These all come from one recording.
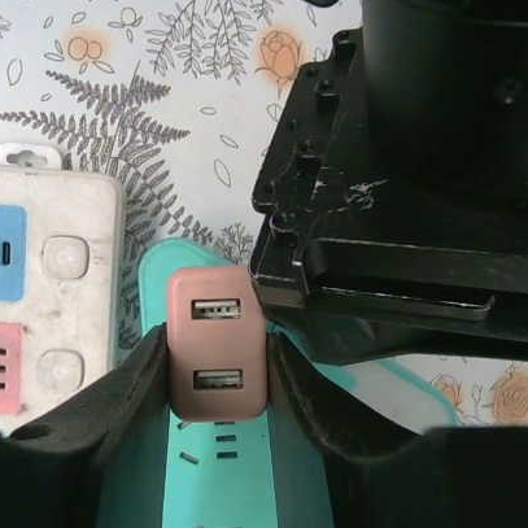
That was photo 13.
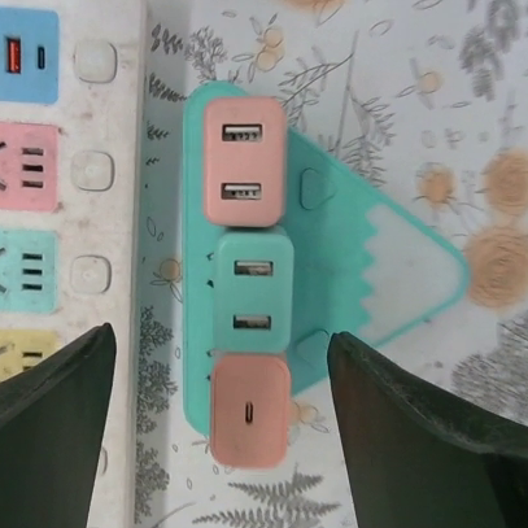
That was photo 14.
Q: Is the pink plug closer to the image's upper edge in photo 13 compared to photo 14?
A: No
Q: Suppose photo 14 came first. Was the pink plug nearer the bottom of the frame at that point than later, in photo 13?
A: No
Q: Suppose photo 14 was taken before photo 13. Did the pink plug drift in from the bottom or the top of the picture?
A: The top
